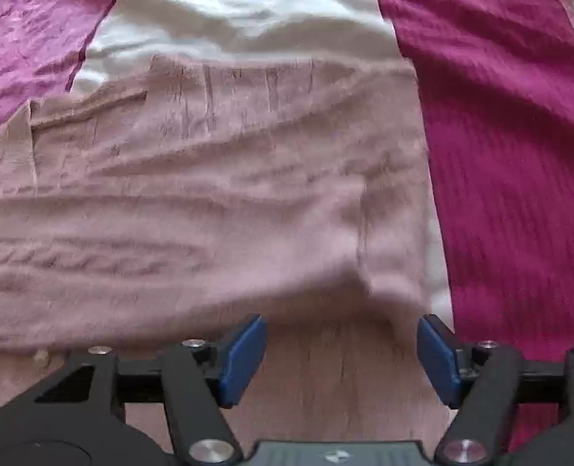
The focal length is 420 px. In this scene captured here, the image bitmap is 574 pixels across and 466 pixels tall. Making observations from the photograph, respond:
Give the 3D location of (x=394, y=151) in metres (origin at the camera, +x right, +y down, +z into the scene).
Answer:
(0.061, -0.047, 0.238)

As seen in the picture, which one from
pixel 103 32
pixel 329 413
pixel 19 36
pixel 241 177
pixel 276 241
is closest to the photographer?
pixel 329 413

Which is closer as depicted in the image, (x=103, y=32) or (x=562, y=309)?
(x=562, y=309)

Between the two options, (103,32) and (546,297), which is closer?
(546,297)

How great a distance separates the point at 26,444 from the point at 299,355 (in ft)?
0.55

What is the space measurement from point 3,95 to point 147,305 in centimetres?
33.7

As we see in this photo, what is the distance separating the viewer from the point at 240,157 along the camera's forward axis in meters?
0.27

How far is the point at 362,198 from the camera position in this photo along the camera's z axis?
0.750 ft

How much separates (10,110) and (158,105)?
0.655ft

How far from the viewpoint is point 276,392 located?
20.4cm

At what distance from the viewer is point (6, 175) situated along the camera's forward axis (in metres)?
0.32

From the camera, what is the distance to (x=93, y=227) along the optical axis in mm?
272

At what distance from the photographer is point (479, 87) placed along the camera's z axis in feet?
0.85

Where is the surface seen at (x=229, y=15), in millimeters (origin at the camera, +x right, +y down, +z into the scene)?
(-55, -191, 344)

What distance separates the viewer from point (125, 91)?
1.075ft

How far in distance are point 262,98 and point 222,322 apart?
16.5 cm

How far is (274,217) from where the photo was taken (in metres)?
0.25

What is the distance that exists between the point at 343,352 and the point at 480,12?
299 millimetres

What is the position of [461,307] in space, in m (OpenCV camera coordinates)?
(0.091, 0.040, 0.211)

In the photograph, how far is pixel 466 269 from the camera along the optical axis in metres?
0.22

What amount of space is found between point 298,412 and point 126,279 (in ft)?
0.42

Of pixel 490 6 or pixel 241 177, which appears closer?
pixel 241 177

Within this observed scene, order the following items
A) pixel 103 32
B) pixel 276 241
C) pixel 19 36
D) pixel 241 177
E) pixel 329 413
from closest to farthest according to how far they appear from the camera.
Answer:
pixel 329 413, pixel 276 241, pixel 241 177, pixel 103 32, pixel 19 36
